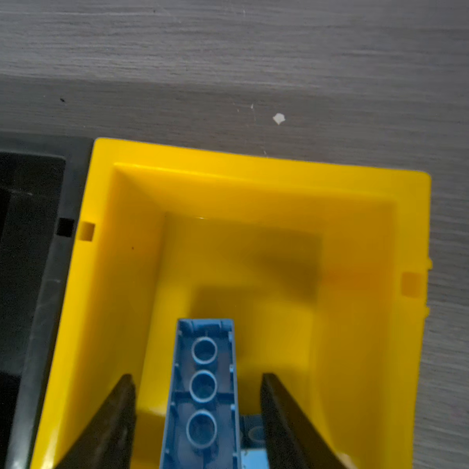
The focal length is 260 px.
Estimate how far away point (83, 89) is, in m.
0.208
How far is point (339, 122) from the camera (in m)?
0.174
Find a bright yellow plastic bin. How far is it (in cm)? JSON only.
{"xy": [285, 246], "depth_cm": 16.4}
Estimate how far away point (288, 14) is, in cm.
19.1
